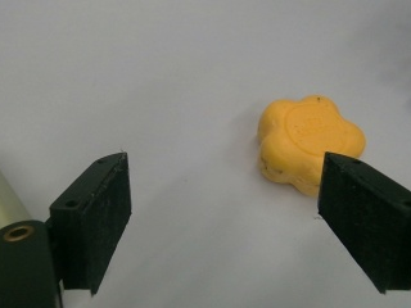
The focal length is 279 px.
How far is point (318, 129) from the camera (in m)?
0.16
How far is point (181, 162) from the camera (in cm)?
18.7
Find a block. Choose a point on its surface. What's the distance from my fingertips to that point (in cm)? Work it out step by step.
Where the fingertips would meet: pixel (220, 170), depth: about 11.2 cm
Block: pixel (308, 141), depth: about 15.7 cm
Forward = object depth - fingertip depth = 15.7 - 11.2 = 4.5 cm
Right of the fingertips: about 5.4 cm
Down from the fingertips: about -1.3 cm
Distance = sqrt(forward^2 + right^2 + down^2) = sqrt(4.5^2 + 5.4^2 + (-1.3)^2) = 7.1 cm
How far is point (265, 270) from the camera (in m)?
0.15
